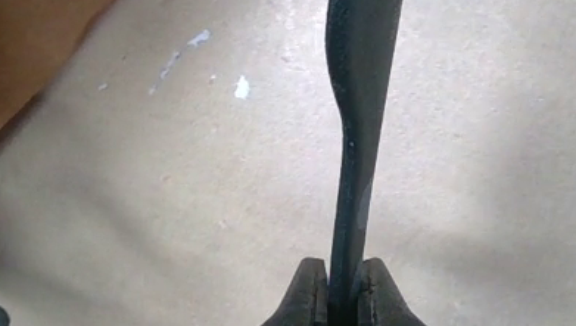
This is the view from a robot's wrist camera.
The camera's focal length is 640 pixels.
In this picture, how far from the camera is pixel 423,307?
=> 7.8 inches
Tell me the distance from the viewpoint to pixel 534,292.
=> 7.2 inches
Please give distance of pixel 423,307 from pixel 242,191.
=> 2.8 inches
